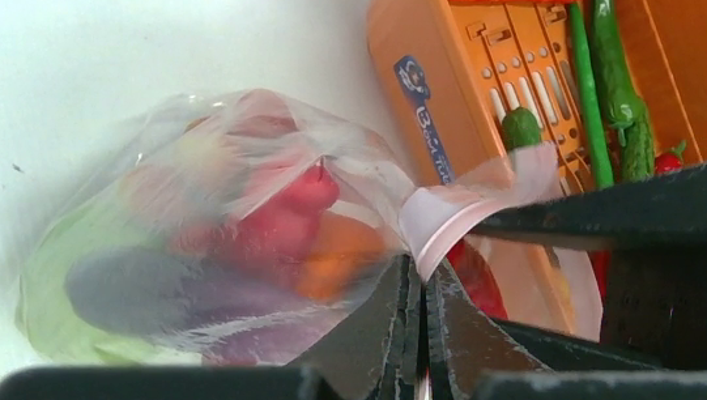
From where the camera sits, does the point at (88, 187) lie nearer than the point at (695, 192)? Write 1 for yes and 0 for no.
0
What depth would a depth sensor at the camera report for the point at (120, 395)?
Roughly 35 millimeters.
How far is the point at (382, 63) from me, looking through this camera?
Roughly 403 millimeters.
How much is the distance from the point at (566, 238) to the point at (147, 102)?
Roughly 342 millimeters.
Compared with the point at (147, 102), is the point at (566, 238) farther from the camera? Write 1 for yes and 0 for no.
0
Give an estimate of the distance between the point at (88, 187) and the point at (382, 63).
Roughly 216 millimeters.
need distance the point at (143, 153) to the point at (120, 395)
Roughly 392 millimeters.
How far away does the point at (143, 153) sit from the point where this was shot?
Roughly 404 millimeters.
